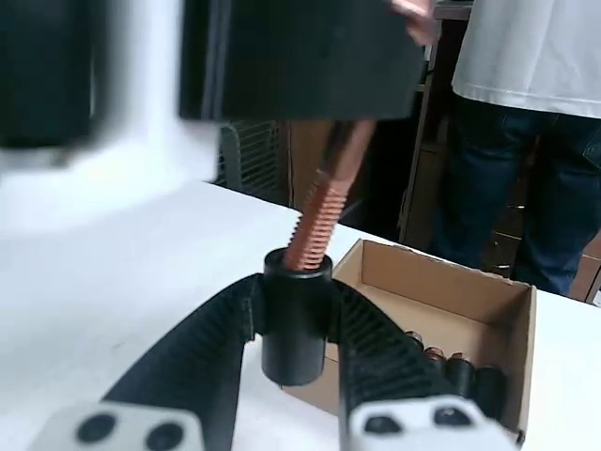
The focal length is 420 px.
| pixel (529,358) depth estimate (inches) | 11.0 |
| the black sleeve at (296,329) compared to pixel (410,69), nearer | pixel (410,69) |
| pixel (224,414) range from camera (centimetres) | 8.9 |
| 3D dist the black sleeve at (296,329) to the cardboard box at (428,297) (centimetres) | 29.9 |
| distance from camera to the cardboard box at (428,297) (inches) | 15.7 |
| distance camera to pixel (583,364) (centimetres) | 35.0 |
